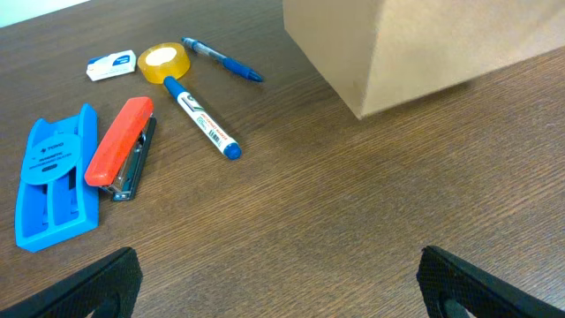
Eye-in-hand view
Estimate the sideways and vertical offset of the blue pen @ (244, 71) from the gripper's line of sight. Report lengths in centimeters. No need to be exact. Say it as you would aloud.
left by four centimetres, then up by two centimetres
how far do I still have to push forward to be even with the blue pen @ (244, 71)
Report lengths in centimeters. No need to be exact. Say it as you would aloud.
twenty-five centimetres
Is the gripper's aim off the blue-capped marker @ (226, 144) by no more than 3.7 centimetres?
no
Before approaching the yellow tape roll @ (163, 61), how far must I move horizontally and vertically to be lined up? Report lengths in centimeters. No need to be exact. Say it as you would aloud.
left by thirteen centimetres, then up by three centimetres
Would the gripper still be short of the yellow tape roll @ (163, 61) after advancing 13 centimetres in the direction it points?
yes
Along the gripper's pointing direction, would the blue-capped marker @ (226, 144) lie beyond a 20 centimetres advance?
no
